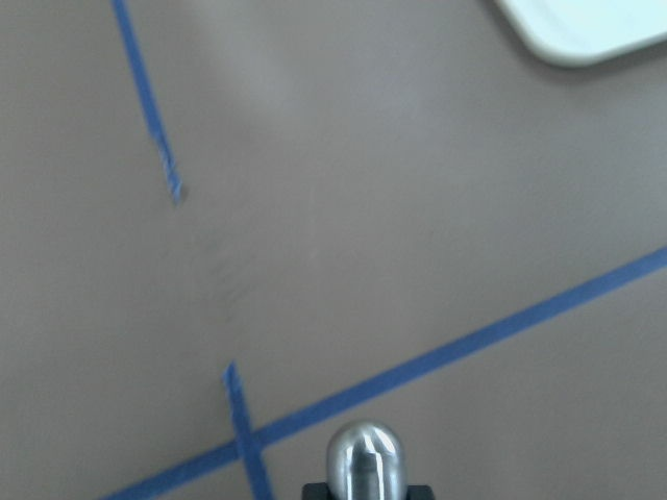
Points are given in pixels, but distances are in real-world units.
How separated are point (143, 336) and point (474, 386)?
175 millimetres

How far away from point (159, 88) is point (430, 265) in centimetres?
21.3

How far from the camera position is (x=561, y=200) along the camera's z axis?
0.281 metres

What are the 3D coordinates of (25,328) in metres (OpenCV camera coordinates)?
(-0.169, 0.042, 0.265)

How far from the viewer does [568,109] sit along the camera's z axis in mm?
304

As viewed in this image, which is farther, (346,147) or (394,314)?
(346,147)

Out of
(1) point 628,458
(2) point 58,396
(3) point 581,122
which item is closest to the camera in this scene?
(1) point 628,458

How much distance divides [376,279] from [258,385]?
8.4 centimetres

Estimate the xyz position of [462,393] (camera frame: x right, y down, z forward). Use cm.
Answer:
(6.4, 7.0, 24.3)

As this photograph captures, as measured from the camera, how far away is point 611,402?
0.783 feet

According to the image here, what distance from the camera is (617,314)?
0.835ft

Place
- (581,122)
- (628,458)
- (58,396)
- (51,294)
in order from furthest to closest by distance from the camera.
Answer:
(581,122)
(51,294)
(58,396)
(628,458)

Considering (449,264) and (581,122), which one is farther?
(581,122)

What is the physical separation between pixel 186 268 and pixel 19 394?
0.106 meters

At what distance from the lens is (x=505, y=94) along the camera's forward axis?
310 mm

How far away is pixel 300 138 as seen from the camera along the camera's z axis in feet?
0.998

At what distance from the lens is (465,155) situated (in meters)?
0.295

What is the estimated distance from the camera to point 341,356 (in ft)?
0.827

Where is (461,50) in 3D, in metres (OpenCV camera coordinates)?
(0.085, -0.136, 0.325)

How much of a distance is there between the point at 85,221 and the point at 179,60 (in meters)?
0.127

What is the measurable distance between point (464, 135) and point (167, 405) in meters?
0.229

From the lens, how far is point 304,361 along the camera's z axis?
25.2 centimetres

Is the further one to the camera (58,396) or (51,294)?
(51,294)
